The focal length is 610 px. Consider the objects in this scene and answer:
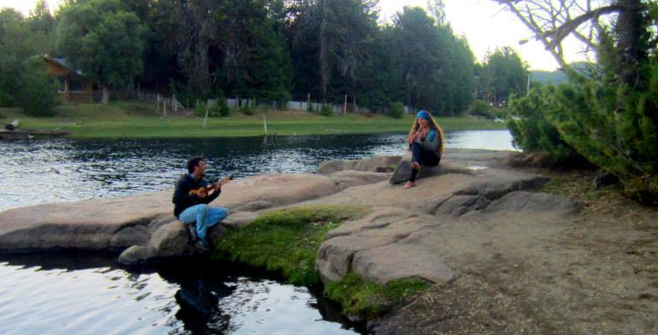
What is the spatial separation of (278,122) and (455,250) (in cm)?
5555

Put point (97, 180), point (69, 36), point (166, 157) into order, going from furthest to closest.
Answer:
point (69, 36), point (166, 157), point (97, 180)

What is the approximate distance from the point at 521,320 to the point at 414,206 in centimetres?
528

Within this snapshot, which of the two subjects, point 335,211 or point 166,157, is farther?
point 166,157

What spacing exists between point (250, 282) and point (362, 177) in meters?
7.54

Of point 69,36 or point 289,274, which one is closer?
point 289,274

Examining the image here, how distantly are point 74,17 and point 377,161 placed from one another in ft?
173

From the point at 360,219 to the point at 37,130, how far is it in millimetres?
41946

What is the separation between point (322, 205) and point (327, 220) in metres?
0.83

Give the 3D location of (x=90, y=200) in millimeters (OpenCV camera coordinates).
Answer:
(-5950, 830, 15041)

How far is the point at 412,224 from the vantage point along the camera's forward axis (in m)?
10.6

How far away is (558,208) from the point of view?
35.6 feet

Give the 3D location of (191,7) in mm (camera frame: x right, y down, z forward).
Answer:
(-14415, -16804, 63551)

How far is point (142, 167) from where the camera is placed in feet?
93.4

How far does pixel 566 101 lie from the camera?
1152 cm

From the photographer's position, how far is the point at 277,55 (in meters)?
72.3

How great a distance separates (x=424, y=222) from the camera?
1067 cm

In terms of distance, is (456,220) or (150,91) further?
(150,91)

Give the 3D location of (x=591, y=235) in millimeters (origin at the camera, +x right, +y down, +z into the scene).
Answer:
(3943, 1020, 9247)

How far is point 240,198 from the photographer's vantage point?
13.8 metres

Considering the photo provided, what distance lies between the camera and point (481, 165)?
51.8ft

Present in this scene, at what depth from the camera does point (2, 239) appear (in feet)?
39.8

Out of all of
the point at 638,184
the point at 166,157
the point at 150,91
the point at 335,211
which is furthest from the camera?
the point at 150,91
